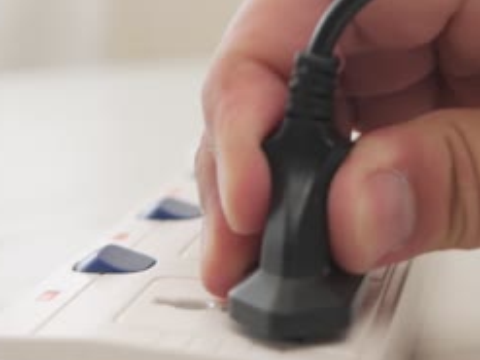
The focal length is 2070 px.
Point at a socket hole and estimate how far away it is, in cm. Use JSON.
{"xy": [187, 302], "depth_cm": 39.3}
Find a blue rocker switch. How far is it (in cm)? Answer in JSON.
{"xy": [115, 261], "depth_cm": 41.5}
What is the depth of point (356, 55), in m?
0.44
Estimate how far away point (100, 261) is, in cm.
41.3
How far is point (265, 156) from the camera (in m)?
0.39
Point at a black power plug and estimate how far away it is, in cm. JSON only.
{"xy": [300, 220], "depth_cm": 37.5}
